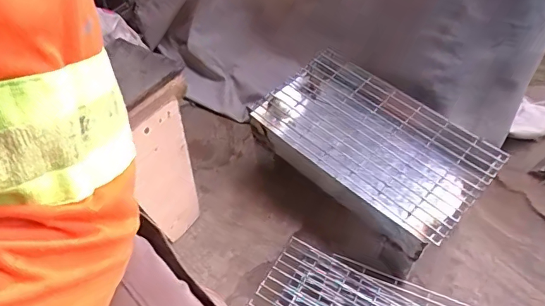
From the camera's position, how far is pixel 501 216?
898 mm

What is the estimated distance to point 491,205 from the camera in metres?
0.911

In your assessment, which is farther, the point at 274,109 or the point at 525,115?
the point at 525,115

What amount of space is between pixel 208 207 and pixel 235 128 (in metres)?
0.225

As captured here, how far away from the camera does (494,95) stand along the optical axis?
0.824 m

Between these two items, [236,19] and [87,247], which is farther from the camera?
[236,19]

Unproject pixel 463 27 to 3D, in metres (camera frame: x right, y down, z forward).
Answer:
(0.316, -0.208, 0.747)

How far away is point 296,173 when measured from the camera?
847mm

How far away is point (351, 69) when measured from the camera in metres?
0.887

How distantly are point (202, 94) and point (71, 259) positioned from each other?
927 mm

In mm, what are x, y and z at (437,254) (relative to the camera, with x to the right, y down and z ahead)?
(298, 184, 818)

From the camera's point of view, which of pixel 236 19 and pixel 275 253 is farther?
pixel 236 19

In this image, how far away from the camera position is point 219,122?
1.024 metres

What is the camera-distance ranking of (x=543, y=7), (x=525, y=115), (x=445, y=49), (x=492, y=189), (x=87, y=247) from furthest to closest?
(x=525, y=115) → (x=492, y=189) → (x=445, y=49) → (x=543, y=7) → (x=87, y=247)

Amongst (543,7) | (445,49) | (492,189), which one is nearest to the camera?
(543,7)

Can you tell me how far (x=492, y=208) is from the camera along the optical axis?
906 millimetres

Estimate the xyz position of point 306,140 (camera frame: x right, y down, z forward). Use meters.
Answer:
(0.059, -0.022, 0.778)

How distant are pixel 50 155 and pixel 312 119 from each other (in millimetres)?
669

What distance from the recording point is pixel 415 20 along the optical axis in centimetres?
87.8

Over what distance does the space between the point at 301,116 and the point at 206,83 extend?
36.0 cm

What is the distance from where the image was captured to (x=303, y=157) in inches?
30.21

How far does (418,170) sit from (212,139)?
448mm

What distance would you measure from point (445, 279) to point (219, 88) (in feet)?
2.105
